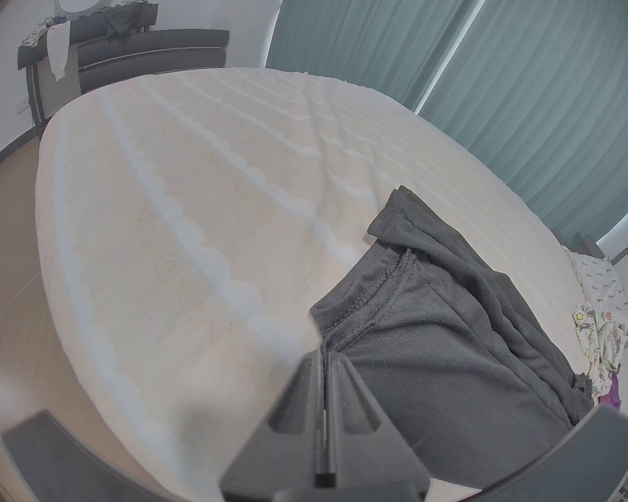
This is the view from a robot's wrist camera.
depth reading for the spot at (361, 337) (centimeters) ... 10.7
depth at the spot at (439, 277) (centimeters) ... 14.7
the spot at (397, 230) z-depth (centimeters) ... 15.7
